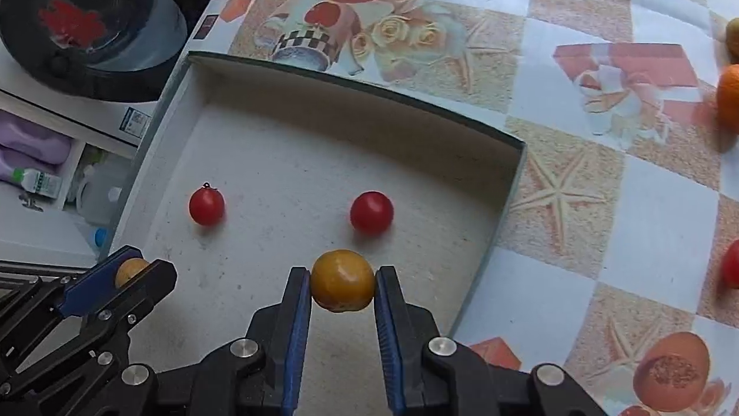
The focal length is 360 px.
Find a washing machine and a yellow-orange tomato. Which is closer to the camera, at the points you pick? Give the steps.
Washing machine: at (60, 29), depth ≈ 44.6 cm
Yellow-orange tomato: at (341, 276), depth ≈ 11.1 cm
Compare the depths: 11.1 < 44.6
Answer: yellow-orange tomato
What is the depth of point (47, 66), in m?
0.55
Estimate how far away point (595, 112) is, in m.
0.14
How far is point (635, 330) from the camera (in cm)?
11.6
